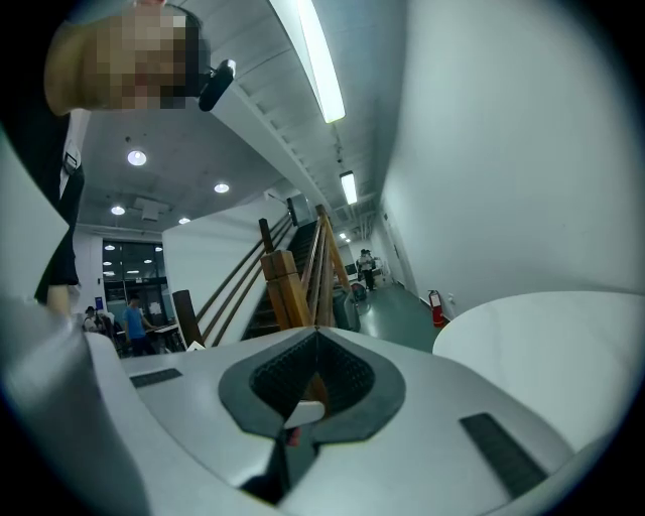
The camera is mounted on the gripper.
camera range to the surface at [251, 274]:
9 feet
camera range to the surface at [411, 175]:
5 feet
camera range to the surface at [390, 185]:
7 feet
camera range to the surface at [194, 339]:
4 feet
camera range to the surface at [310, 129]:
5 feet
camera range to the surface at [341, 146]:
6 feet
range the surface at [411, 175] to the surface at [310, 129]:
4 feet
